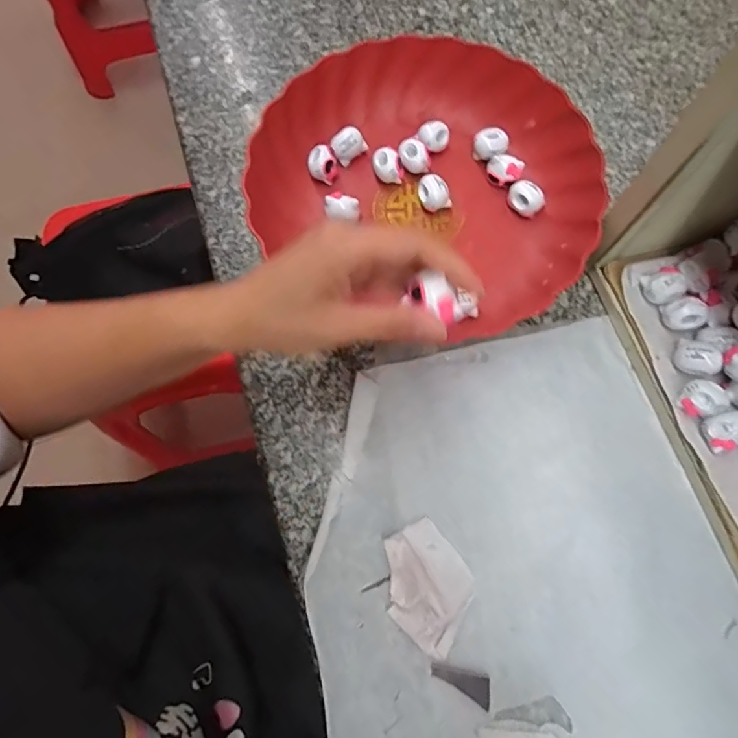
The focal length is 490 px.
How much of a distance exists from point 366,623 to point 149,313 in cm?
21.7

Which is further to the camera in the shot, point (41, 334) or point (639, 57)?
point (639, 57)

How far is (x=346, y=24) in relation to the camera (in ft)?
1.476

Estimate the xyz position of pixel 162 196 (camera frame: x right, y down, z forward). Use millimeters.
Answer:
(-241, -201, 575)

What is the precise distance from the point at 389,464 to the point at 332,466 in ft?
0.122

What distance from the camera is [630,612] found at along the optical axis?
29.2 centimetres

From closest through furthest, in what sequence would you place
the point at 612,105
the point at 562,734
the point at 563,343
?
the point at 562,734, the point at 563,343, the point at 612,105

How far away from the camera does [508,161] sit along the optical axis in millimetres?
371

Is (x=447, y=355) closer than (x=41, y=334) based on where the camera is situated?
No

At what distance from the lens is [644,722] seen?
0.276 meters

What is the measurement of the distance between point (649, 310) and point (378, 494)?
223 millimetres

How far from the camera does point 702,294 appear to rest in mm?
325

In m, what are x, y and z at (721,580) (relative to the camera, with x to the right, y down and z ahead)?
(0.211, 0.127, 0.296)

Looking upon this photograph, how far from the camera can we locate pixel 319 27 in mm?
447

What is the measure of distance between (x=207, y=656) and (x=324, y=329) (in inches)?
9.96

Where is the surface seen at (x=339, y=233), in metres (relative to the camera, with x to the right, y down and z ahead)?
(-0.013, -0.059, 0.215)

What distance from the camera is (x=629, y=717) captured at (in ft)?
0.910

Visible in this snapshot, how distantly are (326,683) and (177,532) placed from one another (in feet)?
0.576

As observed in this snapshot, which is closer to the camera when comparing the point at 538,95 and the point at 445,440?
the point at 445,440

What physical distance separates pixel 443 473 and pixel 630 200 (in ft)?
0.658

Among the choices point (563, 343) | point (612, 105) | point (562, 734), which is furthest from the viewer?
point (612, 105)

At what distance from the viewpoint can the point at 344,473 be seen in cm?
32.0

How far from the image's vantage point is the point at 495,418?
0.326 m
